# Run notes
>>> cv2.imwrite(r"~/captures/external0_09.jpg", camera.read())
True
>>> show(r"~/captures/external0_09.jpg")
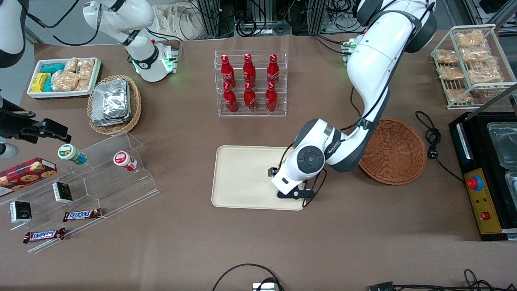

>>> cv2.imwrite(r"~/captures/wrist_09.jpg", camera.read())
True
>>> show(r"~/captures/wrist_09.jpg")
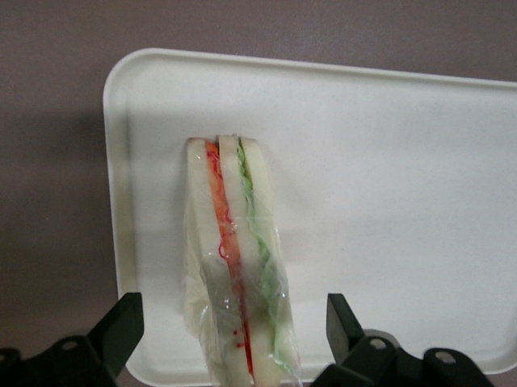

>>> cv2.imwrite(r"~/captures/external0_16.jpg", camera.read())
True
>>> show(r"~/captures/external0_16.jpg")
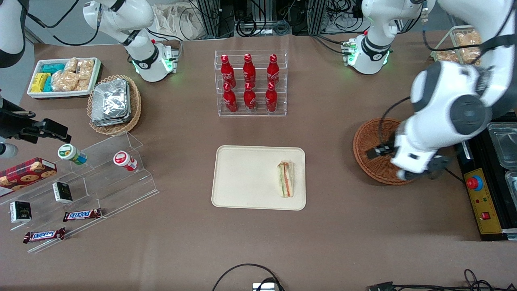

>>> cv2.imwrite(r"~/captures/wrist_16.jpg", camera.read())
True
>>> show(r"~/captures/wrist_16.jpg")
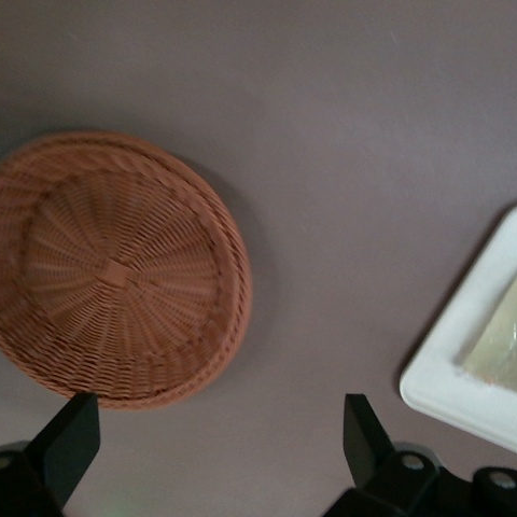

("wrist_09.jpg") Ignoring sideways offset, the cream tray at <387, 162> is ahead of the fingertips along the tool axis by 0.088 meters.
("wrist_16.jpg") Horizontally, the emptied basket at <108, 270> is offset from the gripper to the left.
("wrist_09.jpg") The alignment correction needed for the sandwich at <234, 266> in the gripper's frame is 0.001 meters left and 0.020 meters up.
